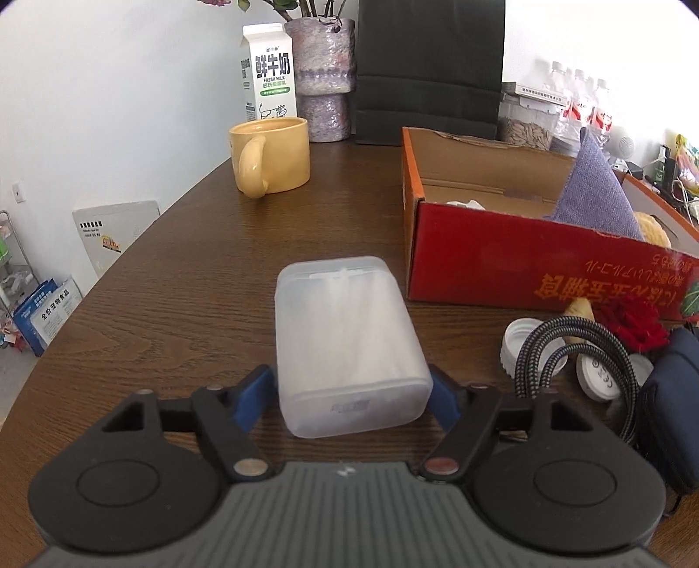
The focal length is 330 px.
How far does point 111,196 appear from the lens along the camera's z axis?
0.76m

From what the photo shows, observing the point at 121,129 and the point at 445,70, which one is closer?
the point at 445,70

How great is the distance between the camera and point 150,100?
588 mm

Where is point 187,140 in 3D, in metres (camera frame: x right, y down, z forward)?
(-0.386, -0.365, 0.657)

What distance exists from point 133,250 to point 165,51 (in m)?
0.60

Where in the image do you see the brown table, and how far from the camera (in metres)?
[197, 306], 0.212 metres

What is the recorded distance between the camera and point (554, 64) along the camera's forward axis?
445 mm

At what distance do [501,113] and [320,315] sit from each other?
1.871 feet

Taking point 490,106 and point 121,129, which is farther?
point 121,129

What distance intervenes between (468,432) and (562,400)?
0.04m

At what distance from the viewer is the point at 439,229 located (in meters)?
0.17

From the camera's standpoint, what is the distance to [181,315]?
0.670 ft

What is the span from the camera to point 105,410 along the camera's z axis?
0.14 m

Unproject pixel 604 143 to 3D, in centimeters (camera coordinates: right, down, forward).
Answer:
(57.8, -33.3, 50.8)

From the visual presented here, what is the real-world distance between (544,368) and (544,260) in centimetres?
6.9

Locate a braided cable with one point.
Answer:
(538,350)

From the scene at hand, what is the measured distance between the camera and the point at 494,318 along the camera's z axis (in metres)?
0.20

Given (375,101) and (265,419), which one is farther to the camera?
(375,101)

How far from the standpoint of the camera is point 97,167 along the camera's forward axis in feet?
2.30

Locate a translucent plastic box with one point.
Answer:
(345, 345)

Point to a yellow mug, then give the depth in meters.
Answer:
(271, 153), 0.325 meters
